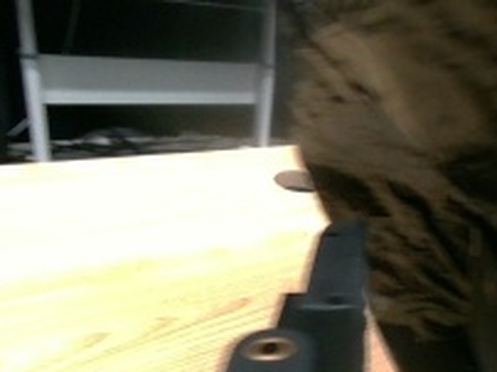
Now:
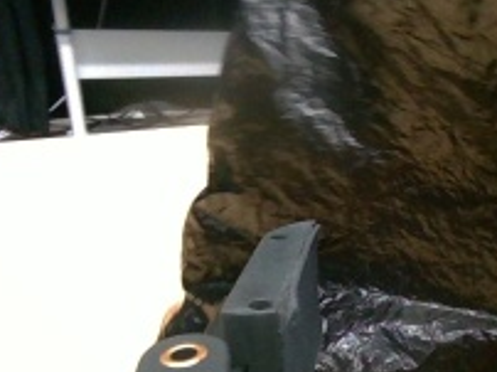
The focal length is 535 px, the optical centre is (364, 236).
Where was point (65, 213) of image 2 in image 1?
[78, 233]
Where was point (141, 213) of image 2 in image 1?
[153, 234]
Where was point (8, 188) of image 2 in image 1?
[19, 209]
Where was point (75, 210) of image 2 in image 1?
[88, 231]
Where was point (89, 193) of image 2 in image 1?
[100, 214]
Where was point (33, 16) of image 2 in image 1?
out of view
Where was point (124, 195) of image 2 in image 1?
[134, 217]
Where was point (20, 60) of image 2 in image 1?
out of view
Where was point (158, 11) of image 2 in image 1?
[127, 39]
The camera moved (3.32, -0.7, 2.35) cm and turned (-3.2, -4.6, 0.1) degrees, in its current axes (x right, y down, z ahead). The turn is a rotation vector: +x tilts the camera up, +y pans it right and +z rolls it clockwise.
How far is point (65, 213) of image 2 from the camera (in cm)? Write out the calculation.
Same point in image 1: (78, 233)
Lens distortion: small
Corrected for the turn = (78, 233) rotated by (3.2, 4.6, -0.1) degrees = (131, 204)
Shift in x = 131 - 65 = 66 px
Pixels from centre = 131 - 364 = -233 px
Depth = (focal length · move right - pixels from centre · move ahead) / shift = (535 · 3.32 - (-233) · 2.35) / 66 = (1776.2 - (-547.55)) / 66 = 2323.75 / 66 = 35.2 cm
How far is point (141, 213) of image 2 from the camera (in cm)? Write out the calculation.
Same point in image 1: (153, 234)
Lens distortion: small
Corrected for the turn = (153, 234) rotated by (3.2, 4.6, -0.1) degrees = (201, 205)
Shift in x = 201 - 141 = 60 px
Pixels from centre = 201 - 364 = -163 px
Depth = (focal length · move right - pixels from centre · move ahead) / shift = (535 · 3.32 - (-163) · 2.35) / 60 = (1776.2 - (-383.05)) / 60 = 2159.25 / 60 = 36.0 cm
